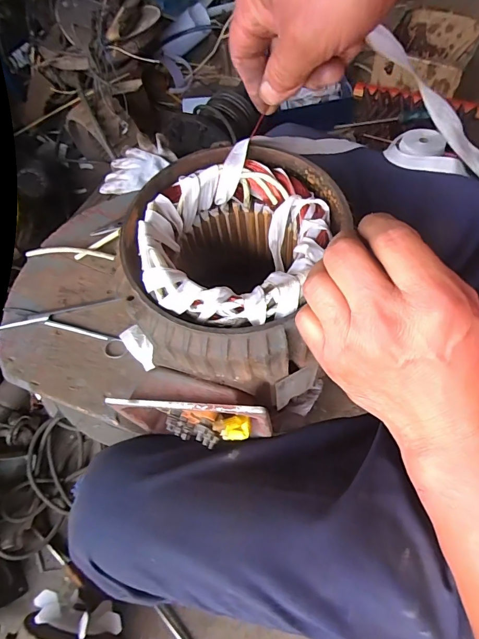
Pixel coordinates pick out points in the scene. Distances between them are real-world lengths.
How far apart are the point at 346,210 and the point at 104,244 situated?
14.44 inches

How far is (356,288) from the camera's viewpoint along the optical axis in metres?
0.205

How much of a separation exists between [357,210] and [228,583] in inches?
14.03

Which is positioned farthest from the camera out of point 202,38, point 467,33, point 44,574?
point 202,38

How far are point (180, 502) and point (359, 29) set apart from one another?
0.326 meters

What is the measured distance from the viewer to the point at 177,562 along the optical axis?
0.961 feet

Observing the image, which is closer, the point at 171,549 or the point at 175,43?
the point at 171,549

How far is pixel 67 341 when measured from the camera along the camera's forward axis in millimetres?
484

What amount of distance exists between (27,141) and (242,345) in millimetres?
1133

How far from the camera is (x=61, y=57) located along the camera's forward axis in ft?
2.988

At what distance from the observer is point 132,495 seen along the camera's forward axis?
30.7cm

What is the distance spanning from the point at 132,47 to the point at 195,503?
3.309ft

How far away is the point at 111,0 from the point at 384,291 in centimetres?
117.1

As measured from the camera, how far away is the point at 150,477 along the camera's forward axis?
31.6 centimetres

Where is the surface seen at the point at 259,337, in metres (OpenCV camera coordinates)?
(0.012, 0.011, 0.250)

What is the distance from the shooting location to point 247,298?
252 millimetres

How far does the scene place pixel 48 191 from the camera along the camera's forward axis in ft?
3.153

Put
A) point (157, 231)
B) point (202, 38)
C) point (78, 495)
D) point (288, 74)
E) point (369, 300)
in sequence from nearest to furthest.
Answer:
point (369, 300) < point (288, 74) < point (157, 231) < point (78, 495) < point (202, 38)

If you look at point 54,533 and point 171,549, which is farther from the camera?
point 54,533

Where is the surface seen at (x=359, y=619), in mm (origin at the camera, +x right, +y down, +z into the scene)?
(86, 214, 281)

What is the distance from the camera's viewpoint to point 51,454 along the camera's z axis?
2.502 feet

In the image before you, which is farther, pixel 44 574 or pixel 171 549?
pixel 44 574

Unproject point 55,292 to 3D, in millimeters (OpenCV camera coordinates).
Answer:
(-242, -35, 519)
